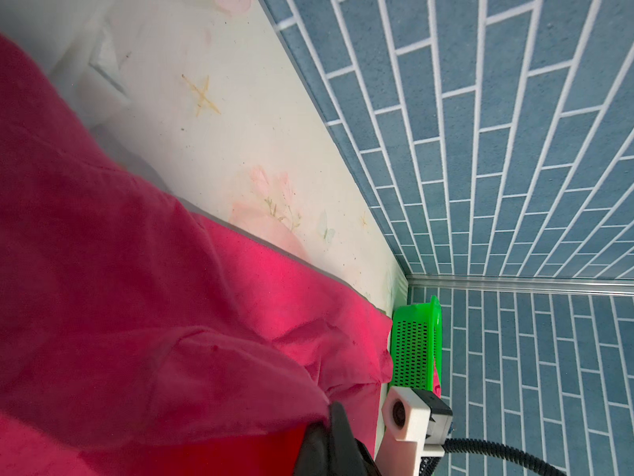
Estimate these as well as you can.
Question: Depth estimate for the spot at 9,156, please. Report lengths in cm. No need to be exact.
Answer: 10

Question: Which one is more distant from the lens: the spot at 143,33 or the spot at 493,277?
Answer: spot at 493,277

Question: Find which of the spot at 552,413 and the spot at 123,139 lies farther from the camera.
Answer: spot at 552,413

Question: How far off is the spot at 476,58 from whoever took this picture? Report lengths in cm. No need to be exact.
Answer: 28

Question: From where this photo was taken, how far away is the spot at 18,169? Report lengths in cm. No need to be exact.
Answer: 10

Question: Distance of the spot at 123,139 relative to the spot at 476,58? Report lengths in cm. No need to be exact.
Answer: 32

